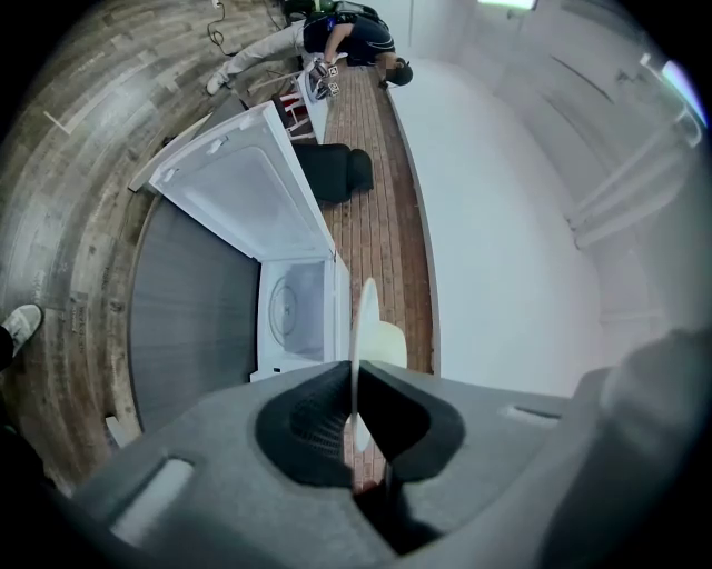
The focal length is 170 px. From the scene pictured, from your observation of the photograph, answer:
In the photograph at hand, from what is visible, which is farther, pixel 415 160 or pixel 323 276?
pixel 415 160

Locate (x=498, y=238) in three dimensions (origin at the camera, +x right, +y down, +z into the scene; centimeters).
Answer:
(82.7, -25.8, 78.3)

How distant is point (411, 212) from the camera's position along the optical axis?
39.54 inches

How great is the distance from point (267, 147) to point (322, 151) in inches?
43.64

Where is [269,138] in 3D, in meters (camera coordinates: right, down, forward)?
(-0.095, -0.160, 0.138)

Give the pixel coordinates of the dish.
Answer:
[364,328]

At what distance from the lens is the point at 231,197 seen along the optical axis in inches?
8.59

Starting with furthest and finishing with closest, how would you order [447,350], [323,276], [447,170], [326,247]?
[447,170], [447,350], [323,276], [326,247]

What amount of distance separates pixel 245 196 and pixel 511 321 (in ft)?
3.805

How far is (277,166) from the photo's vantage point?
0.178 m

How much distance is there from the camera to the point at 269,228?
0.321 meters

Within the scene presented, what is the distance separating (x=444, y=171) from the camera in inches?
35.43

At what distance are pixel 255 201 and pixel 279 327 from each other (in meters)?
0.376

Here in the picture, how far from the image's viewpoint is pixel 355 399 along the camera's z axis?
3.87 inches

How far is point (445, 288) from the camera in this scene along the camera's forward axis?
767 mm

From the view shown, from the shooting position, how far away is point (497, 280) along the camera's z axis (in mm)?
741

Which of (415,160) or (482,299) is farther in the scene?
(415,160)

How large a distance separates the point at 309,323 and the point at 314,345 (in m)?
0.064
